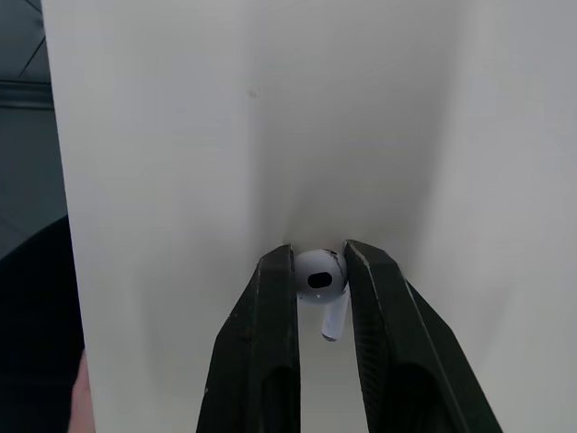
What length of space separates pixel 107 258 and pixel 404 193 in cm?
8.5

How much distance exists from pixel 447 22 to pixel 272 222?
0.064 m

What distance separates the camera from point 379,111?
87 millimetres

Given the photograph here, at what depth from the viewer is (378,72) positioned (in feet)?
0.275

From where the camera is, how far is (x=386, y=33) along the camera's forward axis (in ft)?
0.265

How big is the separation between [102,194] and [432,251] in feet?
0.303

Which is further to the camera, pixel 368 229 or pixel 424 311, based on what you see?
pixel 368 229

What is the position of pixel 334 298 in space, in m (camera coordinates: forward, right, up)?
(0.095, 0.012, -0.022)

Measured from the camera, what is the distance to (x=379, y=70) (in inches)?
3.30

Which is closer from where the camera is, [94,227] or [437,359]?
[437,359]

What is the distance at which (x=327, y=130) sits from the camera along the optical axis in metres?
0.089

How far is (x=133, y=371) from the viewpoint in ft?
0.380

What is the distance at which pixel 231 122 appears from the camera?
0.088 meters

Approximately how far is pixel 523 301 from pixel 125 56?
131 mm

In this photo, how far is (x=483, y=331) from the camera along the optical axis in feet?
0.374

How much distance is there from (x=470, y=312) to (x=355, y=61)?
8.4cm

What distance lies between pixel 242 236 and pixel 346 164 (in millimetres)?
34

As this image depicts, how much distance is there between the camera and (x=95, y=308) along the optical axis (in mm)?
107

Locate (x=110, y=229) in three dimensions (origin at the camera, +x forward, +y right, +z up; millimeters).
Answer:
(97, -49, -4)

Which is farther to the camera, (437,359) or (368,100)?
(368,100)

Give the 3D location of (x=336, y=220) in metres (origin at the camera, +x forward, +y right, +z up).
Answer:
(0.098, 0.013, -0.001)
